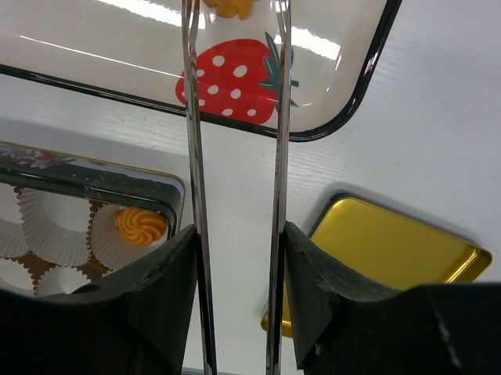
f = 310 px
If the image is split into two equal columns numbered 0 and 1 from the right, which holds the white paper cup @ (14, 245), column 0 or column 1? column 1
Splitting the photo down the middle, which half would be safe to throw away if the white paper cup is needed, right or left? right
